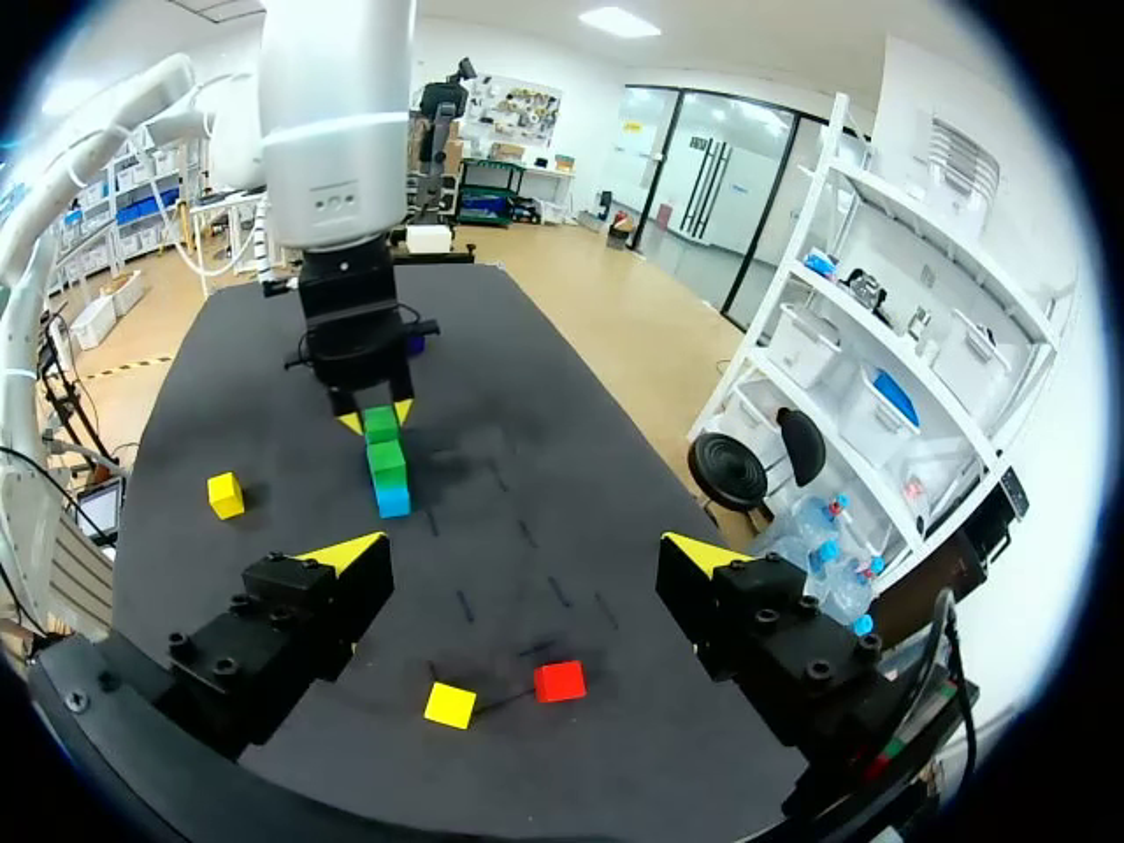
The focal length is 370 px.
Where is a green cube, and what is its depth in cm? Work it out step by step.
Position in the image: (383, 455)
Edges: (383, 443), (391, 487)
Apparent span = sqrt((391 - 383)**2 + (487 - 443)**2) = 45 px
Real span ~ 3.9 cm
Distance = focal length * real span / apparent span = 370 * 3.9 / 45 = 32.1 cm
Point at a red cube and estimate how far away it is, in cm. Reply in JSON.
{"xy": [559, 680], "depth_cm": 21.9}
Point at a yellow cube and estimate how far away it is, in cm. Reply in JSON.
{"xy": [450, 703], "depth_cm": 19.0}
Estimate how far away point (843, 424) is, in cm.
97.3
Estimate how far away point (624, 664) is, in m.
0.26
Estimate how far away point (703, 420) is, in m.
1.60
